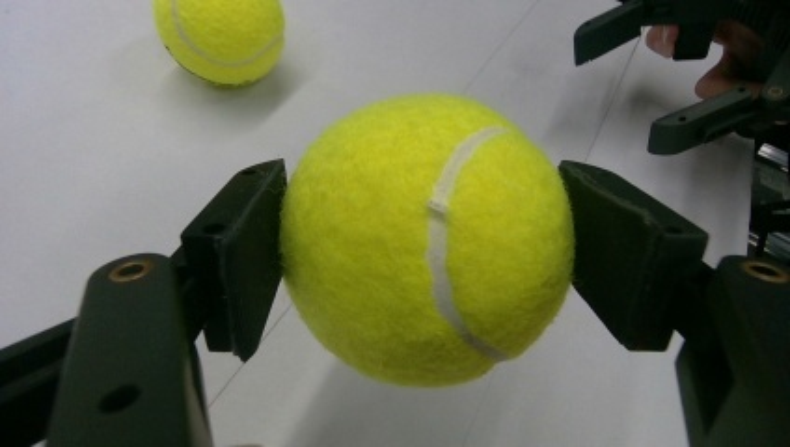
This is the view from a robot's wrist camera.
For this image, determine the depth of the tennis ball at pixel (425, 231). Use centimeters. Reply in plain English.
I'd estimate 7.7cm.

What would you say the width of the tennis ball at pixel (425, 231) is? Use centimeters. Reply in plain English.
6.5cm wide.

